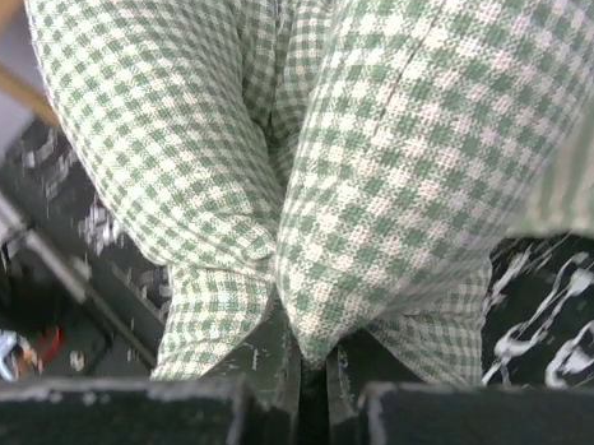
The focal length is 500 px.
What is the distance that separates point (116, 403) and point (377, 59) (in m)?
0.092

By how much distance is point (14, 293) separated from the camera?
0.492 m

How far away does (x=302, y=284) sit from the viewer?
0.327ft

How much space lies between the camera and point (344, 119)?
0.358ft

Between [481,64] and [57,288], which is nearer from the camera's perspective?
[481,64]

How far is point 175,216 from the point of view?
154 mm

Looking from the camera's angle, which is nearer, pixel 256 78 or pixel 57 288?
pixel 256 78

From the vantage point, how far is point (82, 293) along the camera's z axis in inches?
22.19

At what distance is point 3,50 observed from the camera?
27.33 inches

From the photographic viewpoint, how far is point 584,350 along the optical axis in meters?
0.362

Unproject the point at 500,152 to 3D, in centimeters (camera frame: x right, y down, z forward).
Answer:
(4.4, -1.5, 10.5)

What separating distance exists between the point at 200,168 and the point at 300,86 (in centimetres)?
6.1

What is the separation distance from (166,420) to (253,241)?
112 mm

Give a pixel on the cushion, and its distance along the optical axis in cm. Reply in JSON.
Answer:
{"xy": [418, 114], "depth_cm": 10.3}

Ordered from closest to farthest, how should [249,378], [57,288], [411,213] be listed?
[249,378]
[411,213]
[57,288]

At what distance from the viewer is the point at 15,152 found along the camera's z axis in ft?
2.312

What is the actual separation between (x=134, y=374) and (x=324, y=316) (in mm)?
459

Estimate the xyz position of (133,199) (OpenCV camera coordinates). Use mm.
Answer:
(-51, -7, 160)
